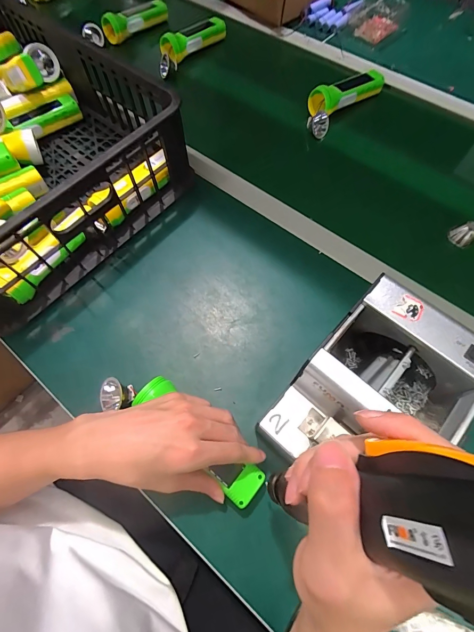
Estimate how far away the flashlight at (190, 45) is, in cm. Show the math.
Edges: (159, 68), (225, 22)
Real span: about 18.0 cm
Span in pixels = sqrt((225 - 159)^2 + (68 - 22)^2) = 80 px
Focal length: about 310 px
Depth = focal length * real span / span in pixels = 310 * 18.0 / 80 = 69.8 cm
